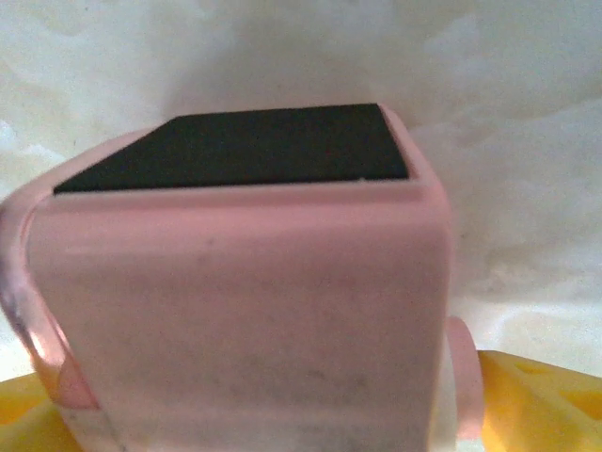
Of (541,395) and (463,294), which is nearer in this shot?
(541,395)

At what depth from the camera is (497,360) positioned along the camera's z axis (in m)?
0.083

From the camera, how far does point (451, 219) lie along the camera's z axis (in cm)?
9.5

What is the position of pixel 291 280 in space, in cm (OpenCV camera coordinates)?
(-0.1, 0.6, 4.8)

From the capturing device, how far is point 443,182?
91 mm

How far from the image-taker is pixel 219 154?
62 mm

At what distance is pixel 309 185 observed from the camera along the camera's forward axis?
5.0cm

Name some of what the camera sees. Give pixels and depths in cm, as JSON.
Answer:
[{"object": "pink box", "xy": [245, 293], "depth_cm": 4.9}]

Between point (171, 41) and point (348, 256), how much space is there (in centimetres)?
6.7

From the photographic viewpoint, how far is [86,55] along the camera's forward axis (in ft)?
0.277

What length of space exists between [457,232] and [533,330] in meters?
0.042

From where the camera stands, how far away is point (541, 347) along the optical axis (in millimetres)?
112

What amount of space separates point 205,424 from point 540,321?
98 millimetres

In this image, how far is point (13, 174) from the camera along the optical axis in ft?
0.332

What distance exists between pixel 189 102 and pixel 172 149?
0.084ft

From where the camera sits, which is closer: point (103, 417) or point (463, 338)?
point (103, 417)

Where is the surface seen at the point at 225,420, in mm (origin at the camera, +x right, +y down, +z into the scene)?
(-13, 32, 61)

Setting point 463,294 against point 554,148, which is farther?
point 463,294
